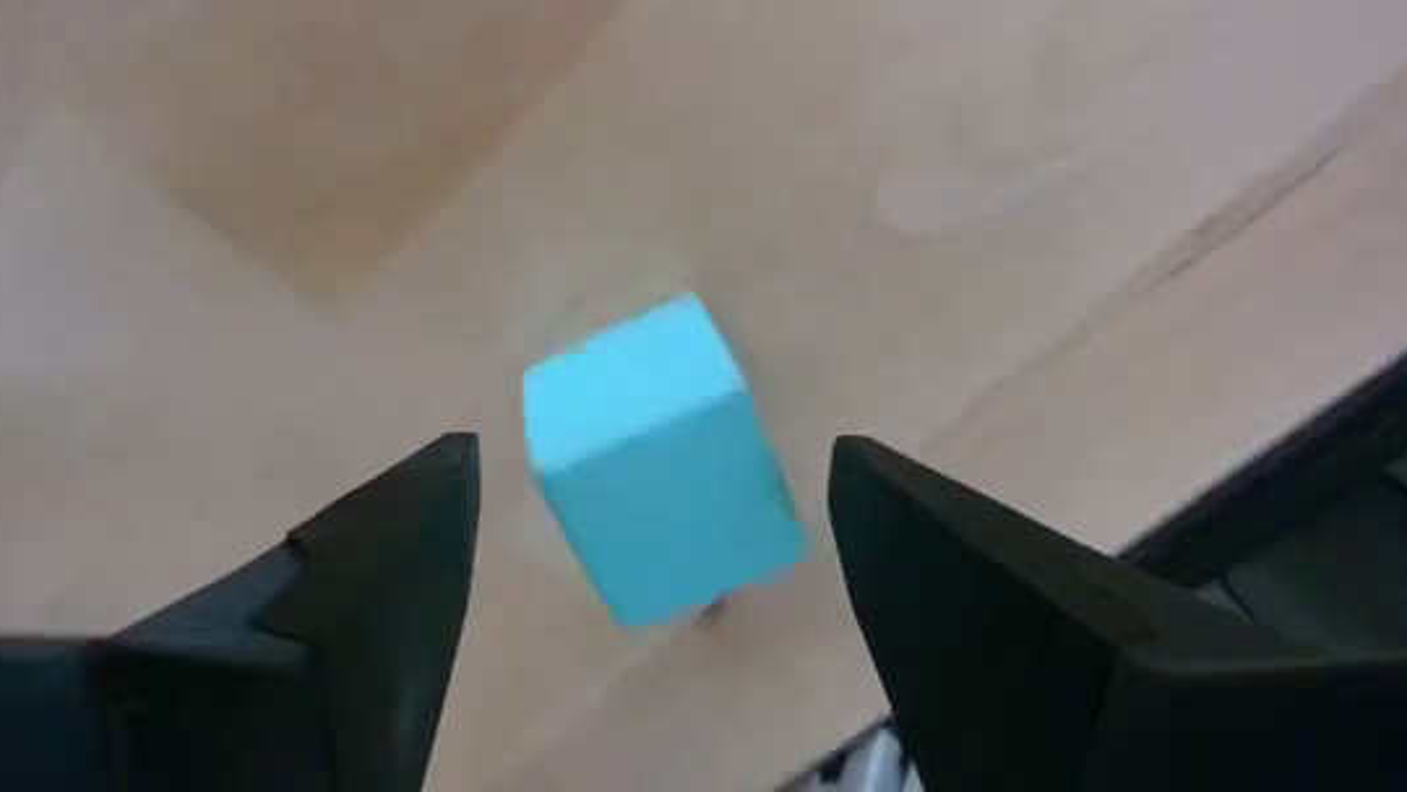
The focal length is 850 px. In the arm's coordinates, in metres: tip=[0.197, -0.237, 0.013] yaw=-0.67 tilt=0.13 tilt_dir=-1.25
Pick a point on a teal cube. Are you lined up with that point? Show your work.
Teal cube: at (665, 493)
Where the gripper would land: (668, 473)
Error right in the image ≈ 0.000 m
Error up in the image ≈ -0.004 m
Image right, in the arm's axes = (cos(yaw), sin(yaw)) = (cos(-0.67), sin(-0.67)) = (0.784, -0.621)
Image up, in the arm's axes = (-sin(yaw), cos(yaw)) = (0.621, 0.784)
Move = error right · image right + error up · image up = 0.000 · (0.784, -0.621) + (-0.004) · (0.621, 0.784) = (-0.002, -0.003) m
Target = tip + move = (0.197, -0.237) + (-0.002, -0.003) = (0.195, -0.240) m
Length of the move = √((-0.002)² + (-0.003)²) = 0.004 m
Lined up (within 0.02 m)? 0.004 < 0.02, so yes
